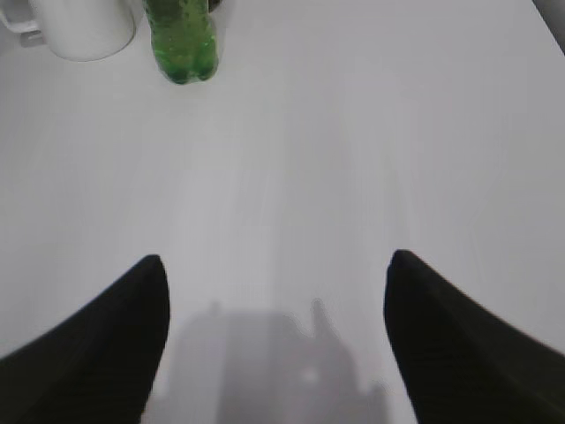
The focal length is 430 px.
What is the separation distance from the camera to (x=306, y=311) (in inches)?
11.07

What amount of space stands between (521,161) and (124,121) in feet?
1.09

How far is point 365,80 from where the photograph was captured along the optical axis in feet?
1.35

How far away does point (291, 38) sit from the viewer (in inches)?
17.71

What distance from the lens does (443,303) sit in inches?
3.52

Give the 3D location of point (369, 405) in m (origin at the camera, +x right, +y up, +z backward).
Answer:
(0.049, -0.120, -0.250)

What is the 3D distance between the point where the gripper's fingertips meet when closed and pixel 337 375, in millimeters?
163

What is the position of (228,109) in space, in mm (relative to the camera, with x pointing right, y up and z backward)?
(-50, 78, -388)

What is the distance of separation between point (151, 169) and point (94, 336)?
0.924 feet

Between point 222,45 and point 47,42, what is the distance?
0.17 meters

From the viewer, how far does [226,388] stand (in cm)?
25.5

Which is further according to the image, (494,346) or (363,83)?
(363,83)

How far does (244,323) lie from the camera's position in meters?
0.28

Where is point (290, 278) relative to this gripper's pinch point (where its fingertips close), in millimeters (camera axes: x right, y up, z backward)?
(6, -31, -173)

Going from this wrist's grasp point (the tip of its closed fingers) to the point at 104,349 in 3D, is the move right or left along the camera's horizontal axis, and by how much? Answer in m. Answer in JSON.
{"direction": "left", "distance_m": 0.032}

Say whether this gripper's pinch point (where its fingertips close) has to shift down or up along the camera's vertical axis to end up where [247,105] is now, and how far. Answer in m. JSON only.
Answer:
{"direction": "up", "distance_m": 0.107}

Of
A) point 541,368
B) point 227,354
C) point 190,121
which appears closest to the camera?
point 541,368

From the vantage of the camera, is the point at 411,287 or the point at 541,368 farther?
the point at 411,287

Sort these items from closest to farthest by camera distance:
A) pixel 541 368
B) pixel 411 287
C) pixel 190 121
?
pixel 541 368 < pixel 411 287 < pixel 190 121

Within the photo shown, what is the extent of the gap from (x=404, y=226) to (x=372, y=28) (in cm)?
24.4

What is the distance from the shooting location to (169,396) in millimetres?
252

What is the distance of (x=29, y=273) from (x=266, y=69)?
0.27m

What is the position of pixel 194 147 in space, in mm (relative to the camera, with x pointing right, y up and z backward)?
(-75, 41, -361)

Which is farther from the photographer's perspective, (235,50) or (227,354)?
(235,50)

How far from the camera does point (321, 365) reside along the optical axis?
0.26 meters

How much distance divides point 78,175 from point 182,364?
17.5 centimetres

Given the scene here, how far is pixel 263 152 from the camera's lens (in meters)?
0.36
